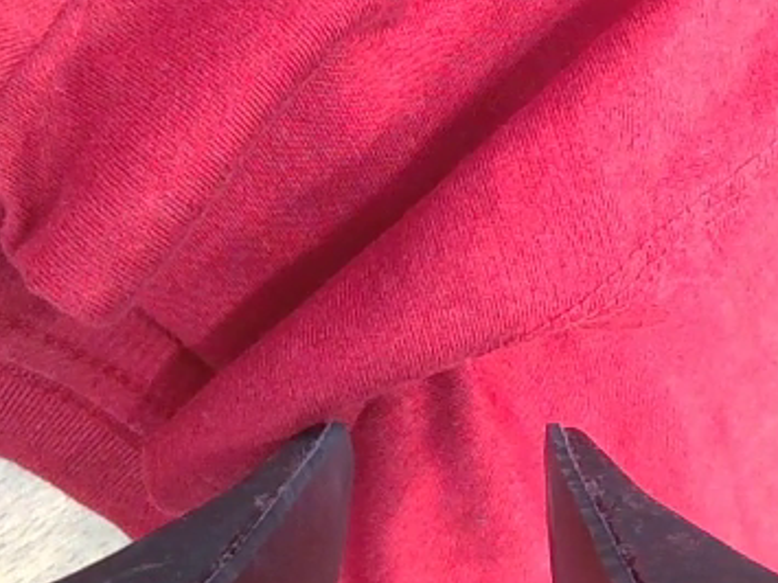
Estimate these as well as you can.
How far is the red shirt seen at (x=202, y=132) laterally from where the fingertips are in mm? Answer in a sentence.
To line the gripper up with the red shirt, it needs to move 33 millimeters left.

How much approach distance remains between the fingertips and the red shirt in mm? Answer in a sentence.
For the fingertips to be even with the red shirt, the arm must advance 17 millimeters.

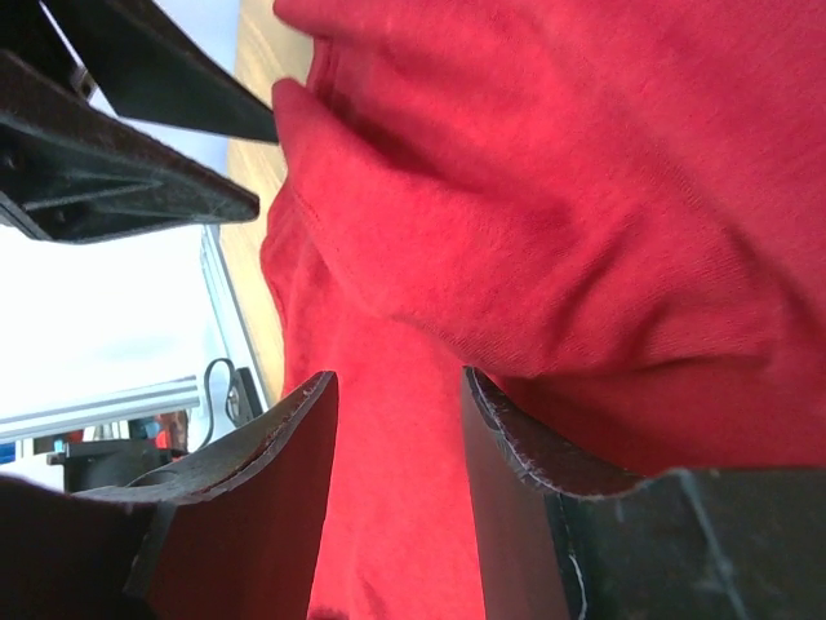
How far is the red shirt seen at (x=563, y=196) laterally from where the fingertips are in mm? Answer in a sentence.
To line the gripper up with the red shirt, it needs to move 41 millimeters right.

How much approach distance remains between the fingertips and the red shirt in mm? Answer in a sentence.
For the fingertips to be even with the red shirt, the arm must advance 18 millimeters.

